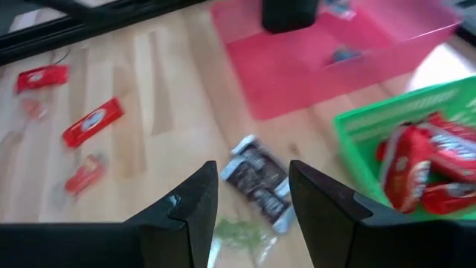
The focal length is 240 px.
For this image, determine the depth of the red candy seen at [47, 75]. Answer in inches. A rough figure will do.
about 16 inches
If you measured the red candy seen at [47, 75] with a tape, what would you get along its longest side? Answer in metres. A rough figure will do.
about 0.08 metres
